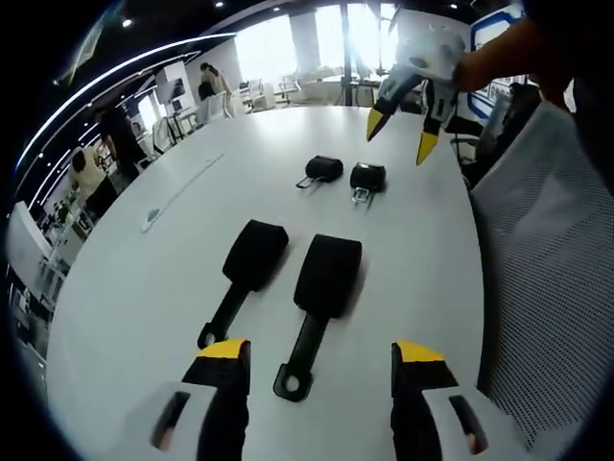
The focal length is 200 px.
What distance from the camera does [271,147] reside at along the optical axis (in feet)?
1.386

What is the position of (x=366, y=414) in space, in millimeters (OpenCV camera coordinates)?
(39, 135, 117)

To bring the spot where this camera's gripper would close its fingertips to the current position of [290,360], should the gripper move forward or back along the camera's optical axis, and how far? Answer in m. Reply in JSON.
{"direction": "forward", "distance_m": 0.034}

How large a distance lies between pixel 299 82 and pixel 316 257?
166.41 inches

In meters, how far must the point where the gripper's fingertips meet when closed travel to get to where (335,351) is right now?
0.052

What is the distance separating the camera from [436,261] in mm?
197

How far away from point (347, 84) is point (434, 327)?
987 mm

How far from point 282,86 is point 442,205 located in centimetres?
425.0

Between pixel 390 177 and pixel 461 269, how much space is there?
182 mm

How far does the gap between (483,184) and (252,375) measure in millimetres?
389

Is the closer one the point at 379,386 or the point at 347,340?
the point at 379,386

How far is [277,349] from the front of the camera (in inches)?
6.31

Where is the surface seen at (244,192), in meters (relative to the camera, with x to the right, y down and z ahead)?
(-0.121, -0.087, 0.312)

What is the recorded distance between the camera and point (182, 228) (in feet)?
0.912

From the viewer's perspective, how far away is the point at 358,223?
9.53 inches

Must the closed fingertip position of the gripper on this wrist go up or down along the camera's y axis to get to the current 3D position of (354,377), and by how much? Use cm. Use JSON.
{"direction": "down", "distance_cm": 5.0}

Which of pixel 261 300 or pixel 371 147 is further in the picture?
pixel 371 147

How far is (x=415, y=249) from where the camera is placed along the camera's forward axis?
211 millimetres

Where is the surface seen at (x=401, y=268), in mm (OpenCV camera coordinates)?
(87, 24, 198)

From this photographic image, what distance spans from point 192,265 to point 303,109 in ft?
2.269

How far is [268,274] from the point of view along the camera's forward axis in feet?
0.678

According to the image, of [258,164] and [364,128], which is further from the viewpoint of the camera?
[364,128]

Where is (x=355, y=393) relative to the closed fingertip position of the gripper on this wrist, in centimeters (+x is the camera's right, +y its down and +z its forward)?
(2.7, 6.1, 1.5)

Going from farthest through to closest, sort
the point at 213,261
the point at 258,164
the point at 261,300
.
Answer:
the point at 258,164
the point at 213,261
the point at 261,300

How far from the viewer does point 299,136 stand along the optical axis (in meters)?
0.446

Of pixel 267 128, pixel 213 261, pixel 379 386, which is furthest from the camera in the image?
pixel 267 128

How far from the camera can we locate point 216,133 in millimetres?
630
